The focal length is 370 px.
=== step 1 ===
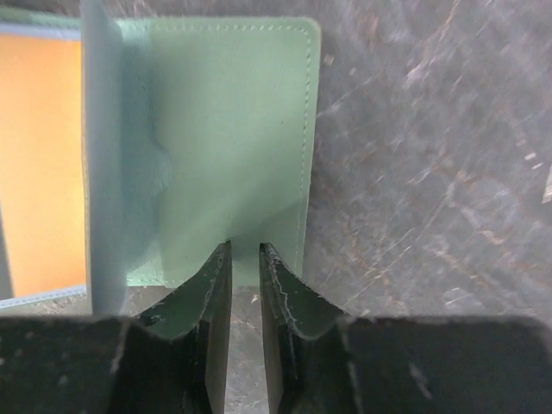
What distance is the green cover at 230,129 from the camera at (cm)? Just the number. 15.0
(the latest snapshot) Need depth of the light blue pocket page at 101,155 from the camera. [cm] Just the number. 12.6
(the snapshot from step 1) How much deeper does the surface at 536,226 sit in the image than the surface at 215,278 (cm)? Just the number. 10.1
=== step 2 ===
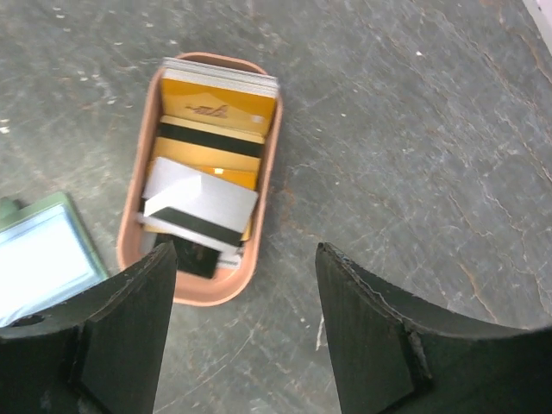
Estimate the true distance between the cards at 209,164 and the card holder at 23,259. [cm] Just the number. 16.6
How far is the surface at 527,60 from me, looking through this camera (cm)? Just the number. 37.6
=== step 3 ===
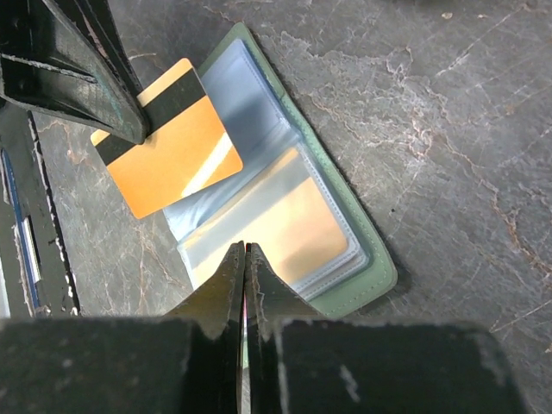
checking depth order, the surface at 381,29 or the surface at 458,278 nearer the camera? surface at 458,278
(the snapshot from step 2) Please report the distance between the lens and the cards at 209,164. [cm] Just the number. 30.0
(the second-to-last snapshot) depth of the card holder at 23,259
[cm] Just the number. 28.2
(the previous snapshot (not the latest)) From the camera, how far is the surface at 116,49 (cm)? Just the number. 31.7
